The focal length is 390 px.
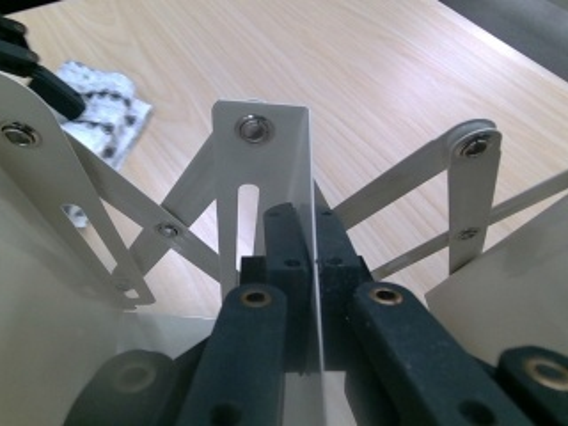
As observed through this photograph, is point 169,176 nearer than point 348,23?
Yes

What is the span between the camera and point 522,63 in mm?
406

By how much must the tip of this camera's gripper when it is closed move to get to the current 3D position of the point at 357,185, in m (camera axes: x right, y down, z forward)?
(0.054, -0.028, 0.188)

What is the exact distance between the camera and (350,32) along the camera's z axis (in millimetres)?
412

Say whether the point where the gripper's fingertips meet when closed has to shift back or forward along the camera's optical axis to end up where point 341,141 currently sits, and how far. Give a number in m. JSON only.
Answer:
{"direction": "forward", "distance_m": 0.212}

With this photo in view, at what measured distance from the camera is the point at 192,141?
0.312m

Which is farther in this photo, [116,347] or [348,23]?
[348,23]

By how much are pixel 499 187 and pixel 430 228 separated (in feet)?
0.246

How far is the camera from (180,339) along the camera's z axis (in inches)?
8.97

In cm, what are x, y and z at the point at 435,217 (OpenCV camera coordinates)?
(11.2, 0.3, 29.2)

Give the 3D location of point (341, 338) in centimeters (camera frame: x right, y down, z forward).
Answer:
(1.1, 2.4, 7.6)

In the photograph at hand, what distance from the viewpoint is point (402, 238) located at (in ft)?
0.917

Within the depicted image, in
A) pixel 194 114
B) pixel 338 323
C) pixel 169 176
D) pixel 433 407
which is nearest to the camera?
pixel 433 407

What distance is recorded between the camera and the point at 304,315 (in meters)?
0.080

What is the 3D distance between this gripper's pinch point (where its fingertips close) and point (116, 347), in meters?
0.166

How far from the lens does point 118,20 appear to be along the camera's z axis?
0.394m

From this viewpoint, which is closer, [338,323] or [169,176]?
[338,323]

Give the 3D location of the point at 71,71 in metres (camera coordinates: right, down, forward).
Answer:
(-0.171, -0.114, 0.299)

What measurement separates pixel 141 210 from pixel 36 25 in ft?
1.195

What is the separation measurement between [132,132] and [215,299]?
0.508 ft

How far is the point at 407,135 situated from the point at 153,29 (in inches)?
10.85

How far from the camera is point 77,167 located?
0.111 metres

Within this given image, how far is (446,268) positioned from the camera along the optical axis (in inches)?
10.63

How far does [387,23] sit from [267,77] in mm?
164

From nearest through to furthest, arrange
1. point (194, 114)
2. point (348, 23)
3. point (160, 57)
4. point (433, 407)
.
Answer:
point (433, 407), point (194, 114), point (160, 57), point (348, 23)

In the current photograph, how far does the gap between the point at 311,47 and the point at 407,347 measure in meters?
0.384

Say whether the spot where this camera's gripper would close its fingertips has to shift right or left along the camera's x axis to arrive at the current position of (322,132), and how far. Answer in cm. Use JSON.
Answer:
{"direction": "right", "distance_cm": 3.0}
